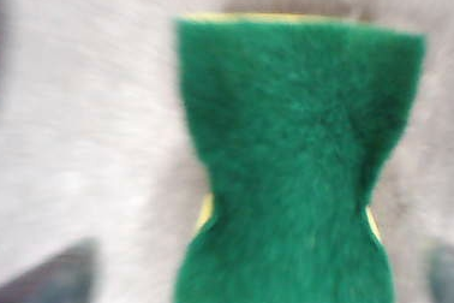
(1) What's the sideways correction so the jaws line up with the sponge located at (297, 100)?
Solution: right: 1 centimeter
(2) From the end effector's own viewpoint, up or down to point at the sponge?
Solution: up
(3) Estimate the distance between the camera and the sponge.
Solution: 15 centimeters
